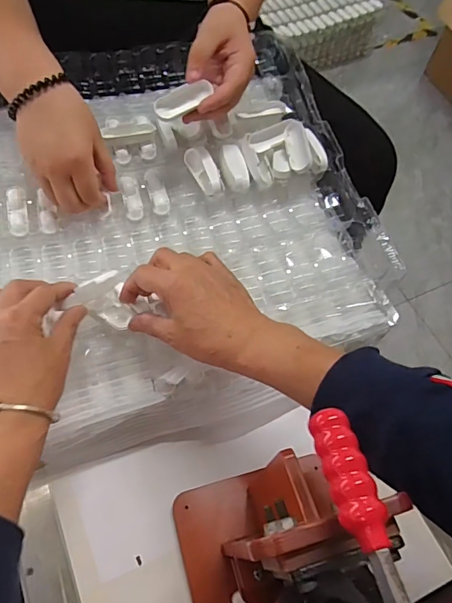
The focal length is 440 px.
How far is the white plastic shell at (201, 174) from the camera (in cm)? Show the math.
Edge pixels: (190, 148), (218, 193)
Real span ~ 6.2 cm
Apparent span = sqrt((218 - 190)**2 + (193 - 148)**2) = 53 px
Distance = focal length * real span / apparent span = 440 * 6.2 / 53 = 51.5 cm
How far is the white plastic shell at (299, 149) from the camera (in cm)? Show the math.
Edge pixels: (290, 119), (302, 172)
Real span ~ 6.2 cm
Apparent span = sqrt((302 - 290)**2 + (172 - 119)**2) = 54 px
Distance = focal length * real span / apparent span = 440 * 6.2 / 54 = 50.5 cm
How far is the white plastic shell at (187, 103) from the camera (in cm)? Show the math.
Edge pixels: (157, 116), (211, 83)
Real span ~ 6.6 cm
Apparent span = sqrt((211 - 157)**2 + (116 - 83)**2) = 63 px
Distance = focal length * real span / apparent span = 440 * 6.6 / 63 = 46.1 cm
